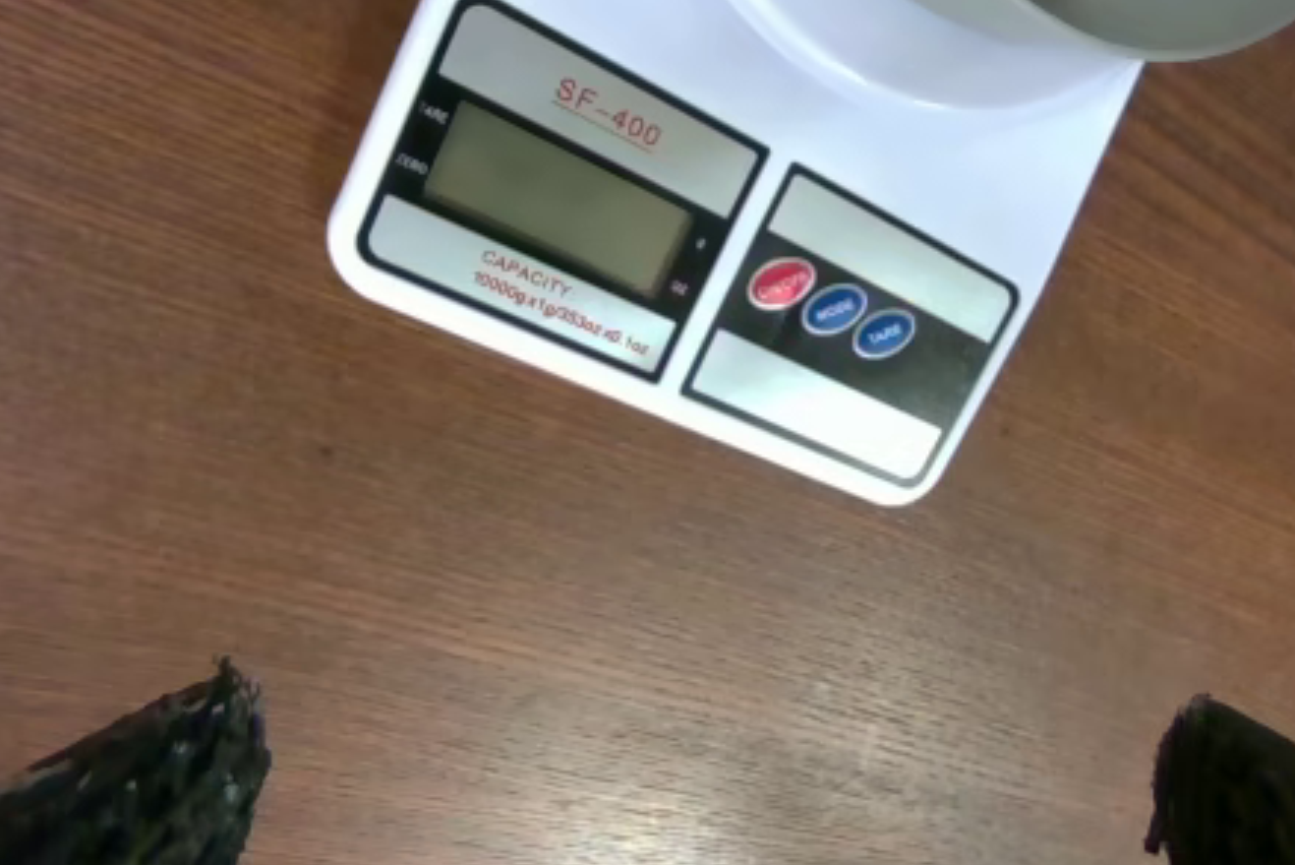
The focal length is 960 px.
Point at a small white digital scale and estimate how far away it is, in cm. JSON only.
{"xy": [741, 228], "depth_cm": 20.7}
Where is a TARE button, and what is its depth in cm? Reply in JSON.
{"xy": [886, 332], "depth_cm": 22.5}
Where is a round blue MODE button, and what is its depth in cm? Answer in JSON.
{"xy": [833, 311], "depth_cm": 21.9}
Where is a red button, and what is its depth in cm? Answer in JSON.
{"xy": [780, 281], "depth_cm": 21.3}
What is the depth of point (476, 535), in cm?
22.0
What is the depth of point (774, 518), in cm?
24.5
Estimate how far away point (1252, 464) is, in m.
0.300
